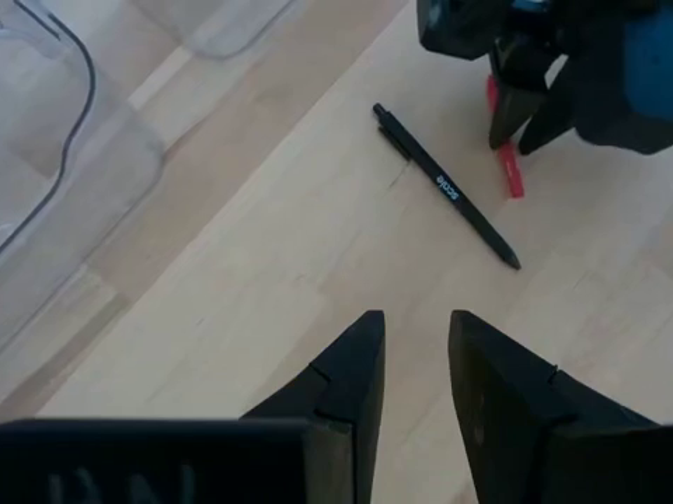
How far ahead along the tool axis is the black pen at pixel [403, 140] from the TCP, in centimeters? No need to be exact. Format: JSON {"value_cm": 22}
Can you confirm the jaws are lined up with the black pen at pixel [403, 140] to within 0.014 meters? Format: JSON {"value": false}
